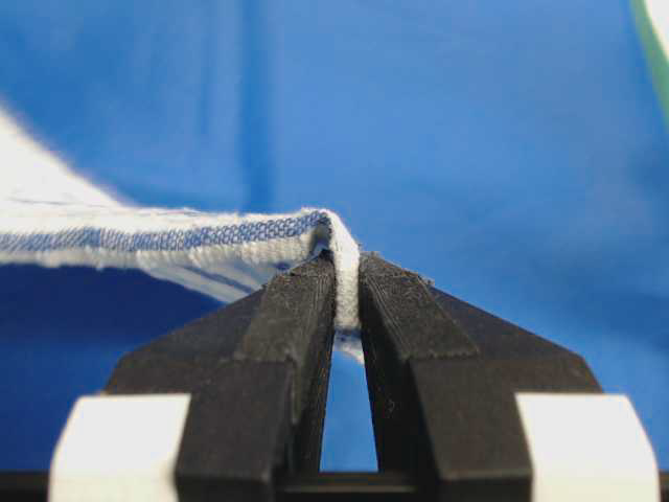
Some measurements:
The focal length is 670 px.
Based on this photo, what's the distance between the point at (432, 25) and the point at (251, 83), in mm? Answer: Straight line: 115 millimeters.
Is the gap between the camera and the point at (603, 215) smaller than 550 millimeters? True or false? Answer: True.
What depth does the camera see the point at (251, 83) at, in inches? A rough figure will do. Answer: Close to 13 inches.
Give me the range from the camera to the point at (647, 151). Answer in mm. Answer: Depth: 383 millimeters.
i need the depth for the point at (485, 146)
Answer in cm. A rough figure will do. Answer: Estimated at 36 centimeters.
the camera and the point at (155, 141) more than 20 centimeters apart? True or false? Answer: True.
